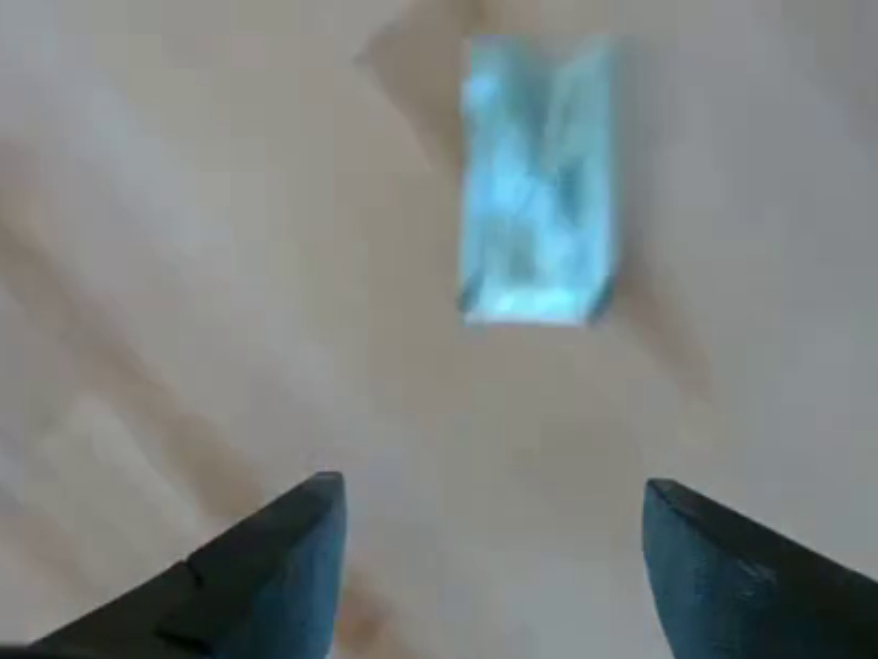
Estimate the straight-line distance from the gripper tips to the pale green packet. (Unit: cm) Just the number.

7.1

